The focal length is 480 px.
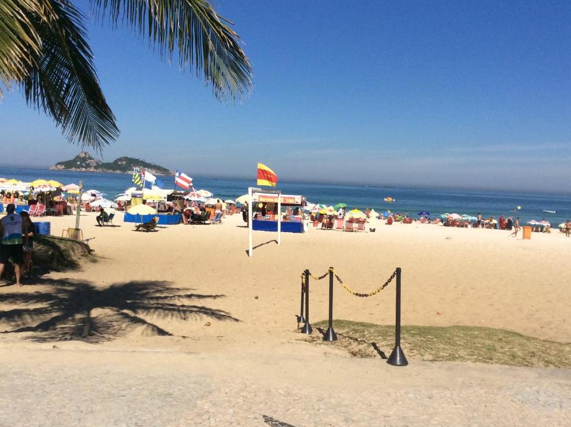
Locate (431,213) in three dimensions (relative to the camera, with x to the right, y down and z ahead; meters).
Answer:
(18.59, 0.01, 61.05)

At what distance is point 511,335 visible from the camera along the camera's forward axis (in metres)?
6.75

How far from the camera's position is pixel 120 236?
1891 cm

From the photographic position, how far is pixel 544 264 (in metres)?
14.8

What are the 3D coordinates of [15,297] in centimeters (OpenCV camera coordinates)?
(-463, 145, 843)

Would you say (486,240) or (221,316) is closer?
(221,316)

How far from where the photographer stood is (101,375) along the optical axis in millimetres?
4305

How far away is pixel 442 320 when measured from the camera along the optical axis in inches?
327

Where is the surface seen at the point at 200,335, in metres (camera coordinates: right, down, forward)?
(-1.19, 1.71, 6.81)

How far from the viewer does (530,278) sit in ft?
40.3

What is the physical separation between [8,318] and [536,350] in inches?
284

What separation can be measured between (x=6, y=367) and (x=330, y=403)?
294 centimetres

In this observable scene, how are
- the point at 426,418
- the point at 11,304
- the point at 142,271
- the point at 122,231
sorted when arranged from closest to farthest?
the point at 426,418, the point at 11,304, the point at 142,271, the point at 122,231

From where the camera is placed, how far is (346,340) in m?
6.31

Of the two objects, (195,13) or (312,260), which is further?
(312,260)

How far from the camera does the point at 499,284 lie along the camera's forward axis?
1142 cm

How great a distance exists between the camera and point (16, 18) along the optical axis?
4.33 meters

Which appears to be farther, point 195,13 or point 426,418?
point 195,13

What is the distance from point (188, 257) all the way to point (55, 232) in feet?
27.3

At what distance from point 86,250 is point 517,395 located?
1177cm

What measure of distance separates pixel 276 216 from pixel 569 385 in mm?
19128

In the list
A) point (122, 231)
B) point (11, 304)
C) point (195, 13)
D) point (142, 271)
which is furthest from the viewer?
point (122, 231)

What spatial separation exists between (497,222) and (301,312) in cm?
3781
